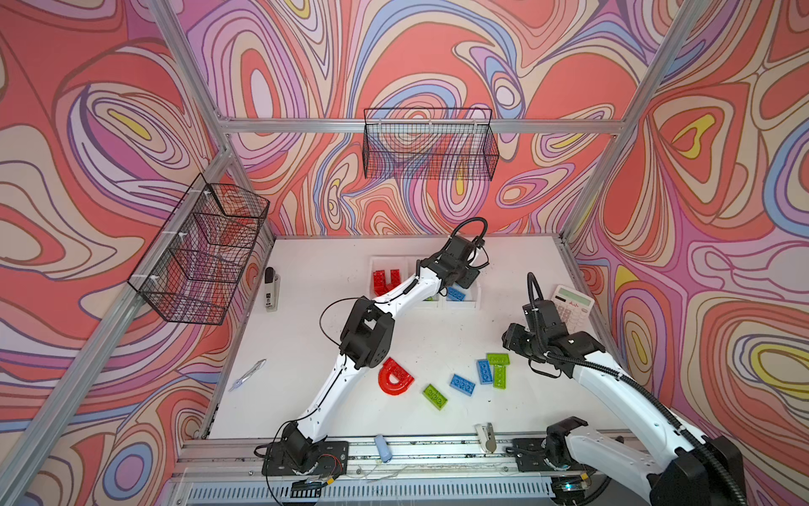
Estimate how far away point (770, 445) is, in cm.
56.9
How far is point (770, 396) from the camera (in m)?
0.56
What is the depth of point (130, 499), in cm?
61.7
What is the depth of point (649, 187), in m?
0.86
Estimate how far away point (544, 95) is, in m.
0.89
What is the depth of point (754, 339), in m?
0.59
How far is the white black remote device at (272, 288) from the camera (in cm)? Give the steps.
True span ≈ 16.2 cm
Endpoints: (272, 265), (272, 311)
Apparent span = 311 − 265 = 46 px
Focal length ≈ 310 px
Depth = focal length × true span ÷ apparent span = 310 × 16.2 ÷ 46 = 109.2 cm
